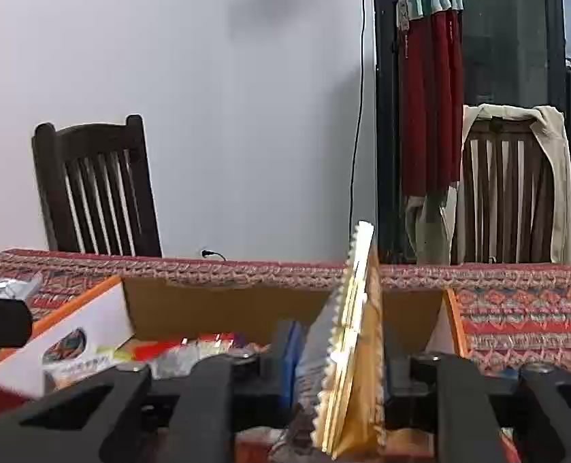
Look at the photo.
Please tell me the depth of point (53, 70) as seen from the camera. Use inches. 39.5 inches, roughly.
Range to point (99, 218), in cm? Its depth is about 115.5 centimeters.
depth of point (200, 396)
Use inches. The depth is 3.2 inches.
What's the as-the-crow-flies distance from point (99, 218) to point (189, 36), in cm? My estimate is 81.7 centimeters.
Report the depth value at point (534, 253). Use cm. Around 161.8 centimeters.
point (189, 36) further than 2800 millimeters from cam nope
